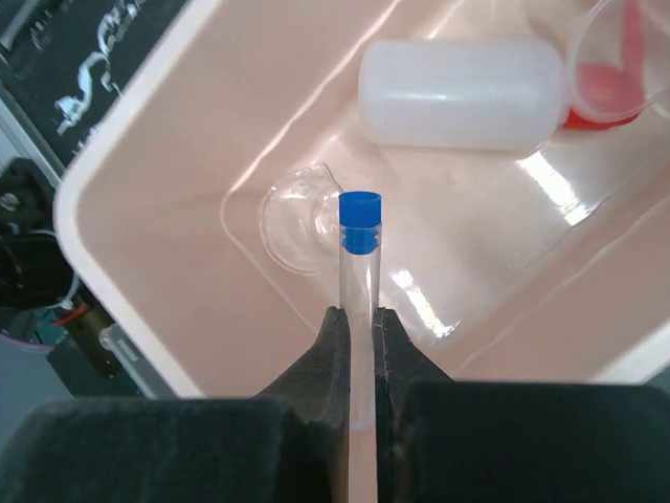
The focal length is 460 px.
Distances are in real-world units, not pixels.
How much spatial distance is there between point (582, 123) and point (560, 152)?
34mm

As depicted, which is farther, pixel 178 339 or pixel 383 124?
pixel 383 124

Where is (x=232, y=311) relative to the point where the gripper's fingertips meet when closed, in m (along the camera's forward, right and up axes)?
(0.107, -0.061, -0.014)

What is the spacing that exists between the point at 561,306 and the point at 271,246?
195 mm

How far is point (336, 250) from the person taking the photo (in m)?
0.321

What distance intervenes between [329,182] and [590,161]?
0.549 feet

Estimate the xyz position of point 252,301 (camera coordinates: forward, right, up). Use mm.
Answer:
(276, -48, -30)

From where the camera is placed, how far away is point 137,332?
0.207 m

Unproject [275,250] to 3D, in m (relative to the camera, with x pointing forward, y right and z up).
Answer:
(0.329, -0.041, 0.000)

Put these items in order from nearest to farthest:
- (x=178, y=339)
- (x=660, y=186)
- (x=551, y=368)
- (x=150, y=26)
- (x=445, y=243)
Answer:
(x=551, y=368) → (x=178, y=339) → (x=660, y=186) → (x=445, y=243) → (x=150, y=26)

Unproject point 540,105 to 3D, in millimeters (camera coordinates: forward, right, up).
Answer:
(228, 107, 76)

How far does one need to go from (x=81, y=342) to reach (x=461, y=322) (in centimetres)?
32.6

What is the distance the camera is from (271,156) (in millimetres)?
300

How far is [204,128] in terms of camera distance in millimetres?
234

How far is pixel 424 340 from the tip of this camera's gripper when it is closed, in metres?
0.173

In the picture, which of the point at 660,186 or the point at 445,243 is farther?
the point at 445,243

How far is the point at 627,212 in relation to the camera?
242 millimetres

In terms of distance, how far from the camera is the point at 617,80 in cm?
21.7

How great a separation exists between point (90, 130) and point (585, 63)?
1.206 ft

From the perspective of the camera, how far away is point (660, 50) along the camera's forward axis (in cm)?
20.5

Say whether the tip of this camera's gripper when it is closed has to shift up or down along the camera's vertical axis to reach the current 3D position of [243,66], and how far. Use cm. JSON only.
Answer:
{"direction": "up", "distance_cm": 10.6}

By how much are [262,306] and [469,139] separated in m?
0.156

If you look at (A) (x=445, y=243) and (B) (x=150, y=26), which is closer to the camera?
(A) (x=445, y=243)

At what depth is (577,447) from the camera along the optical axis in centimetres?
3.0

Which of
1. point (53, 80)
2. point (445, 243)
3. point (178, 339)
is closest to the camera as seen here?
point (178, 339)

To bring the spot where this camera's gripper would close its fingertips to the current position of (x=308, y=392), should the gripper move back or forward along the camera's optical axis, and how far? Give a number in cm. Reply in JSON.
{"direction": "back", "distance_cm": 7.0}

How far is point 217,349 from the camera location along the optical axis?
8.93 inches
